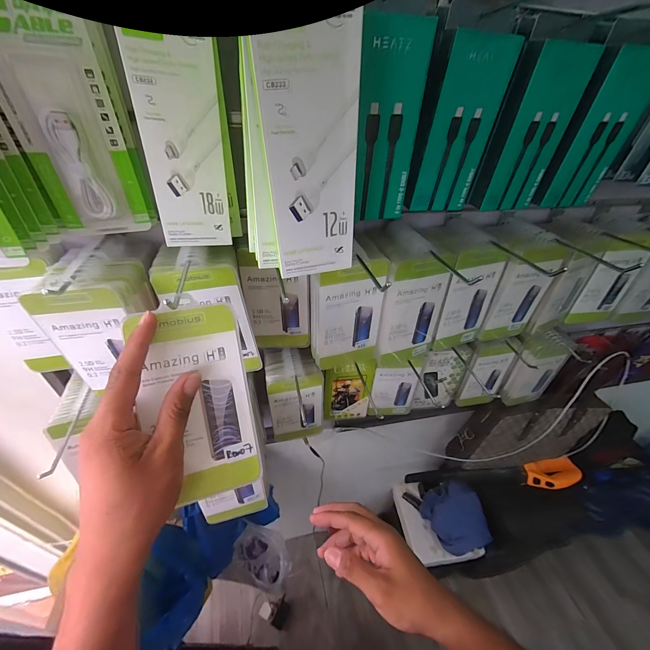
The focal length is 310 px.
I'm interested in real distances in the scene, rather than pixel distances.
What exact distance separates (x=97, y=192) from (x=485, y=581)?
5.462ft

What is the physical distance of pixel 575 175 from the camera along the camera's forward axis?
0.378 meters

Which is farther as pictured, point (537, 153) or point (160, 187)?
point (537, 153)

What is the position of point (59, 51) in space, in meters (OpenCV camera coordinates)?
(-0.209, -0.216, 0.240)

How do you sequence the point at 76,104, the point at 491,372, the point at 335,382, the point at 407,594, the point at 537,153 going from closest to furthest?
1. the point at 76,104
2. the point at 407,594
3. the point at 537,153
4. the point at 335,382
5. the point at 491,372

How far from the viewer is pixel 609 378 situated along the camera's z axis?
31.66 inches

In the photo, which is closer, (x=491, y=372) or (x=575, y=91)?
(x=575, y=91)

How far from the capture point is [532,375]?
2.070 ft

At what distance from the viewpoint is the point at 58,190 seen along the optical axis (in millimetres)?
299

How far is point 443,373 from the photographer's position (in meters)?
0.589

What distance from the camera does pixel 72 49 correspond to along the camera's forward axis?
243 millimetres

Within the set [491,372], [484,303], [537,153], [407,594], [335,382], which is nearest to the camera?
[407,594]

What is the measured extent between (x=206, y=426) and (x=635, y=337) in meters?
0.992

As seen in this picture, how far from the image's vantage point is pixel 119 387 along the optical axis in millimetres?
221

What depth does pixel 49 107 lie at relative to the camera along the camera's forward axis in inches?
9.93

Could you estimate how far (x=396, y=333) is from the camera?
420 mm

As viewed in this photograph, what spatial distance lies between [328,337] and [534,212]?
0.394 meters

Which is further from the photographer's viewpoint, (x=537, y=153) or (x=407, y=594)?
(x=537, y=153)

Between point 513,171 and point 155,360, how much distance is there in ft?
1.415

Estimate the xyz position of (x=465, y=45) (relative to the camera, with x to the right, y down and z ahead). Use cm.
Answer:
(12.4, -24.7, 27.0)

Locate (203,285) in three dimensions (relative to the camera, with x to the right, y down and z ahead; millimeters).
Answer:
(-132, -43, 334)

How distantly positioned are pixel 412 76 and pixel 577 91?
198 millimetres

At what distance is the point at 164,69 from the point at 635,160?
20.43 inches
